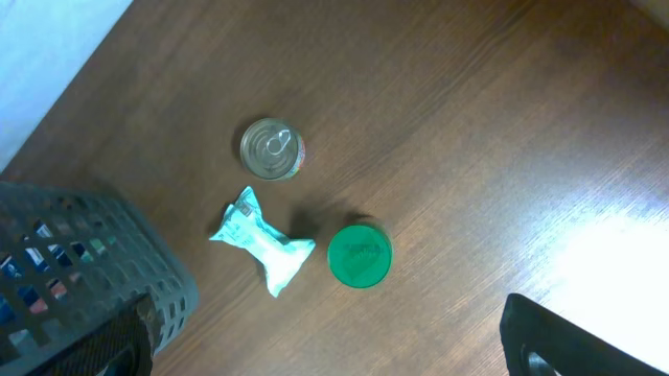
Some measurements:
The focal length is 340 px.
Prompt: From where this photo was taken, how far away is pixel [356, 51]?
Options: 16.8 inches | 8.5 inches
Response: 16.8 inches

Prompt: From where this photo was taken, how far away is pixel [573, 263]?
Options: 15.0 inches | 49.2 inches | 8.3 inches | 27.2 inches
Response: 15.0 inches

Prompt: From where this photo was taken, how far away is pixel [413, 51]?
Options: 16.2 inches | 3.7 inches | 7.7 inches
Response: 16.2 inches

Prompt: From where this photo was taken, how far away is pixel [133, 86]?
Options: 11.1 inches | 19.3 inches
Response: 19.3 inches

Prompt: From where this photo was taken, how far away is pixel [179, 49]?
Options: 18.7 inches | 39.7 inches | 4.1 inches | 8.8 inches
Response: 18.7 inches

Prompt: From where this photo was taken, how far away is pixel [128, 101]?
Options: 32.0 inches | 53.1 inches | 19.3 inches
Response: 19.3 inches

